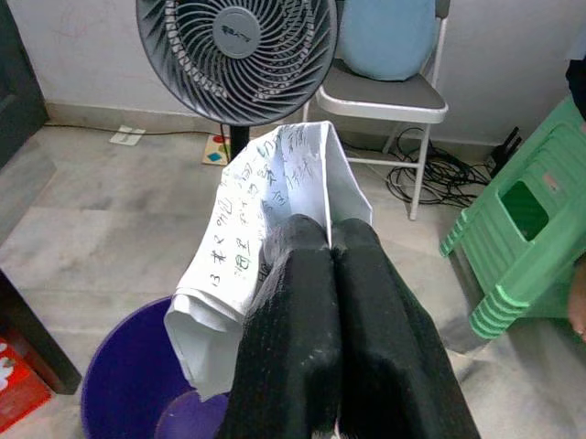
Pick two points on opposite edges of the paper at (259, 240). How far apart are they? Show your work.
Physical span ≈ 7.2 cm
Opposite edges: (172, 343), (340, 146)
Apparent span = √((340 − 172)² + (343 − 146)²) = 259 px
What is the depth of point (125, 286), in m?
0.949
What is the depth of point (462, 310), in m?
1.001
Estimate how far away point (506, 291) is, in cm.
85.9
